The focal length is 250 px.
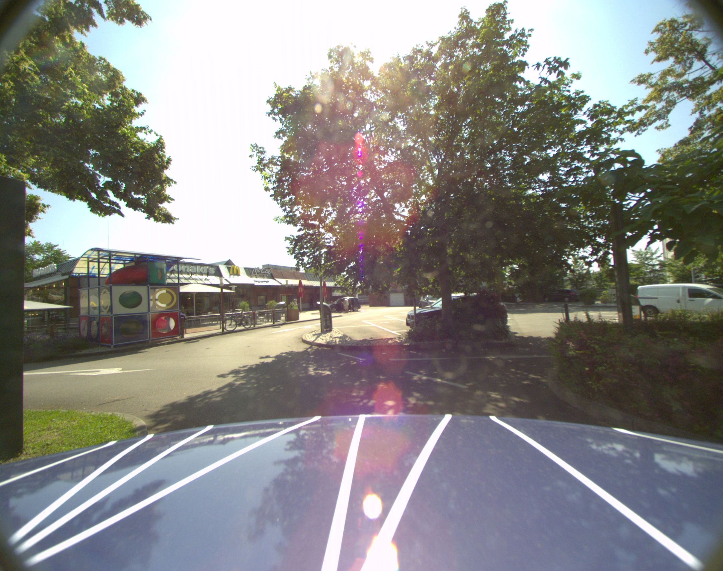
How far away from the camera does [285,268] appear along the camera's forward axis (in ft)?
117

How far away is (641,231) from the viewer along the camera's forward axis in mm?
3243

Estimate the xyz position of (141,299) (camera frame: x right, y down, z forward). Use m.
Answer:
(-9.54, 0.49, 10.93)

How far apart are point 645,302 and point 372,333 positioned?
15.6 metres

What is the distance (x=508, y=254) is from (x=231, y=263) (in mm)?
26112

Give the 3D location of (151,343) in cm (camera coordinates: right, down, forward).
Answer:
(-934, 246, 1121)

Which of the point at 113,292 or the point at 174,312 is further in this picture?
the point at 174,312

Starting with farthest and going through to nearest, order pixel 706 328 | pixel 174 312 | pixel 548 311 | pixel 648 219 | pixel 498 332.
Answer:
1. pixel 548 311
2. pixel 174 312
3. pixel 498 332
4. pixel 706 328
5. pixel 648 219

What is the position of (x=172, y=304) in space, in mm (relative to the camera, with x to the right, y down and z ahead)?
(-9293, 781, 12381)

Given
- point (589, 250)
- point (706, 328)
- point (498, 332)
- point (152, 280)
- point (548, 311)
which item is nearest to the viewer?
point (706, 328)

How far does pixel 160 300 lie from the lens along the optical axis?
11536 millimetres

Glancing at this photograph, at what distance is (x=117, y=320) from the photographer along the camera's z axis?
1020cm

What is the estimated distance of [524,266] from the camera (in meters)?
6.31

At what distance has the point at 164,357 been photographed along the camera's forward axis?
358 inches

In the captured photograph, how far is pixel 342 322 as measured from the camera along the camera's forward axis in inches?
693

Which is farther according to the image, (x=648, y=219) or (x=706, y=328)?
(x=706, y=328)

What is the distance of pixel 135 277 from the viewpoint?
11.0m

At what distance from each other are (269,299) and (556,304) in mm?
33207

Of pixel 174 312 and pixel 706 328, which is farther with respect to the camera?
pixel 174 312

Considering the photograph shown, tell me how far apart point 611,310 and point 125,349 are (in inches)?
1213

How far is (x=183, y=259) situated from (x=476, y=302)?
13.7 m

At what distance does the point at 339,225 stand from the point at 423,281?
14.3 ft

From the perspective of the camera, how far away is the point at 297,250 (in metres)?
10.4
